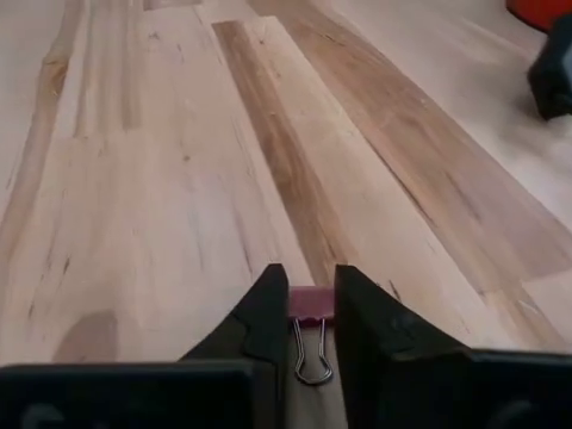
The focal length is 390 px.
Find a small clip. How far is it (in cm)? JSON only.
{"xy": [303, 302], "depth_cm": 10.5}
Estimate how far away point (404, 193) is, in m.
0.136
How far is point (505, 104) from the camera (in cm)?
17.9
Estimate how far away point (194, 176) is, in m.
0.144
